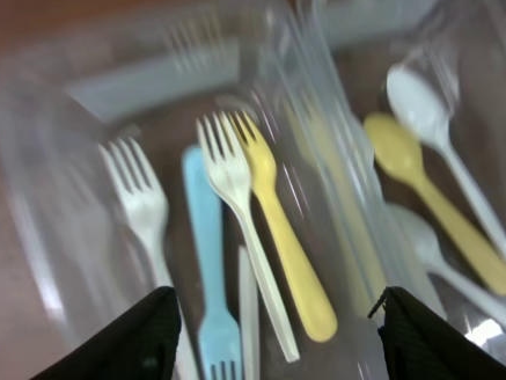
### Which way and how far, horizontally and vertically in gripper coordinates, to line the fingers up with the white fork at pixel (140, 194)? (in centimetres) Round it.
left: 9; down: 5

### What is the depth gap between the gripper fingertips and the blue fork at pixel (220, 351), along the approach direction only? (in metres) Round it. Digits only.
0.09

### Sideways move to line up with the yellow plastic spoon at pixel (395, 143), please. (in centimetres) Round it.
right: 8

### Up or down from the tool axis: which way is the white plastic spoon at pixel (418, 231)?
down

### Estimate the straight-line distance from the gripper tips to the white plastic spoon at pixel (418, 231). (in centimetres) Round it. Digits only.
19

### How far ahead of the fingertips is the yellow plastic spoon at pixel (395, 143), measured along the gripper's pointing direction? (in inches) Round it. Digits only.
7

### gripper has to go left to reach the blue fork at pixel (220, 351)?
Yep.

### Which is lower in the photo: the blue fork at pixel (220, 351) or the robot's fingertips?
The blue fork at pixel (220, 351).

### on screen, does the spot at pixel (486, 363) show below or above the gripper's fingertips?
Below.

